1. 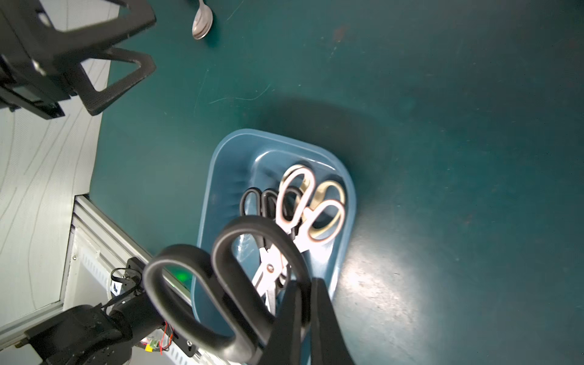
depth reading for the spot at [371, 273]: 9.3 inches
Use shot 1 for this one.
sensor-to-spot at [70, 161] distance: 16.0 inches
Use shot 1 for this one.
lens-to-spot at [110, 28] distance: 5.3 inches
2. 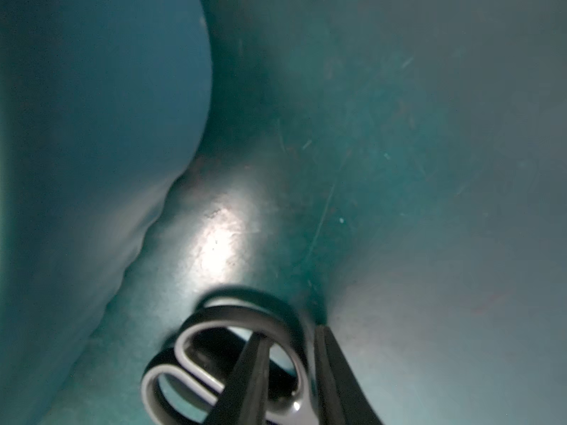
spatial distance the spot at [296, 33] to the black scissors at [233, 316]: 3.6 inches
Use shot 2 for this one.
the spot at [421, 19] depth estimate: 2.7 inches
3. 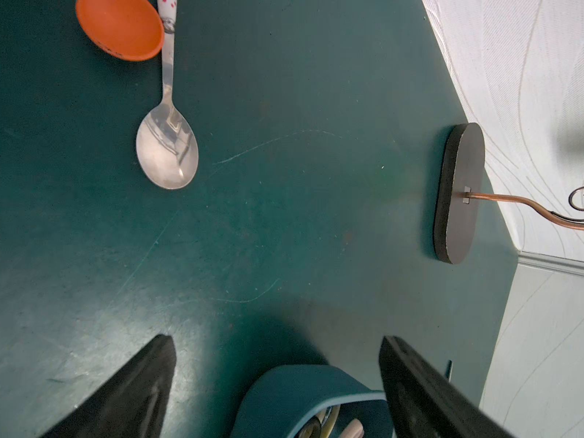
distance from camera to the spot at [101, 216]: 5.5 inches
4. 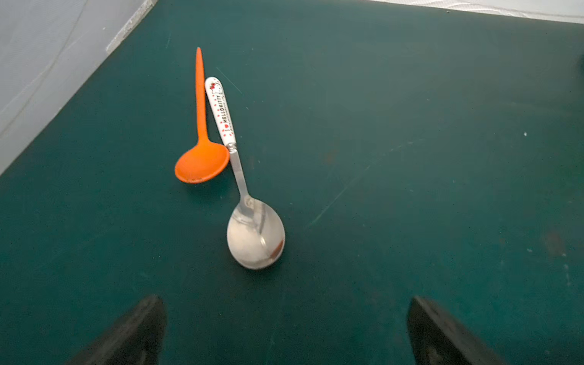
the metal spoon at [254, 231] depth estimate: 6.0 inches
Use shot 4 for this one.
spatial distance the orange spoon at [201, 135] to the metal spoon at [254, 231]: 4.0 inches
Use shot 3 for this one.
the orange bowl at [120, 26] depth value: 5.0 inches
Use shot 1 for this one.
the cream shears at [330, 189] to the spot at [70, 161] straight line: 20.4 inches
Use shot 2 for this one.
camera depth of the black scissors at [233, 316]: 3.5 inches
